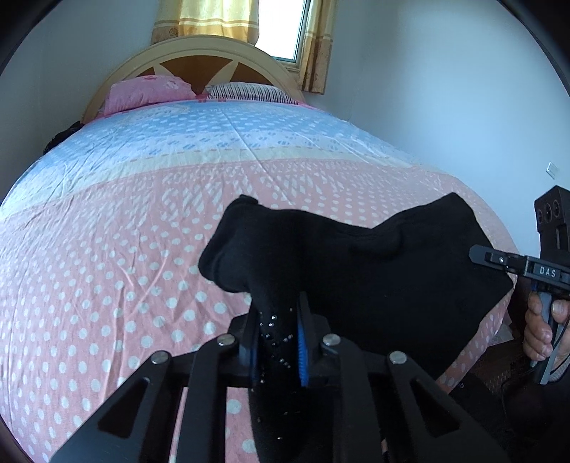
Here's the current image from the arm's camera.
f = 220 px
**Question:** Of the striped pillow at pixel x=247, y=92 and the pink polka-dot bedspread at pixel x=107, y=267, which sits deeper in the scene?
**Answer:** striped pillow

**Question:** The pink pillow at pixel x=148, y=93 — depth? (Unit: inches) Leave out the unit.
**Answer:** 34.7

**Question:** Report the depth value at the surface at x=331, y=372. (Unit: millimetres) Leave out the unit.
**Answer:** 63

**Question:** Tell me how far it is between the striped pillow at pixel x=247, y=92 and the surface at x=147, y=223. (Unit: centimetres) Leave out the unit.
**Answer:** 143.3

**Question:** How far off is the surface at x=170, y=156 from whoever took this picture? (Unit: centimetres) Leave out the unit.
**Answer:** 35.8

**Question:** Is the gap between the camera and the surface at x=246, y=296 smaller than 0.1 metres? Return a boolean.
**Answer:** False

